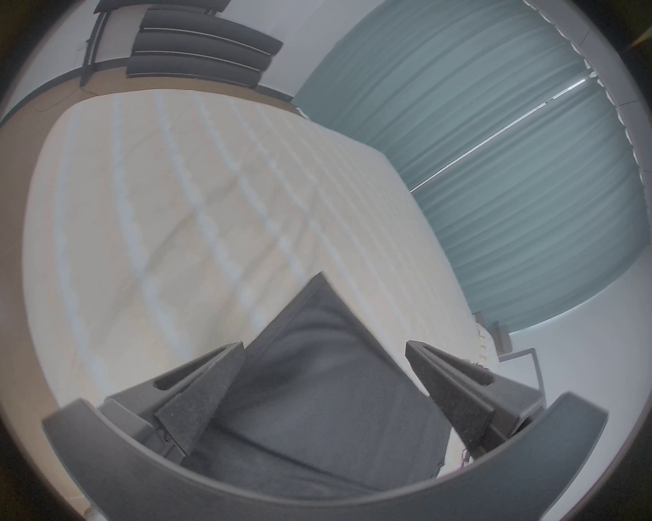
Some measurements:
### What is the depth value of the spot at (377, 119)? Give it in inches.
Looks like 49.3 inches.

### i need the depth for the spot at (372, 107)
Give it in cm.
About 122.8 centimetres.

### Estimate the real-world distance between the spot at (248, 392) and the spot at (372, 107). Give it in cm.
They're about 191.1 centimetres apart.

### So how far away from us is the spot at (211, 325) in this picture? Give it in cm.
Somewhere near 13.8 centimetres.

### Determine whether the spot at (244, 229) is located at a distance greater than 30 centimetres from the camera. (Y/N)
N

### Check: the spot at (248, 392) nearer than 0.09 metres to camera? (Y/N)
N

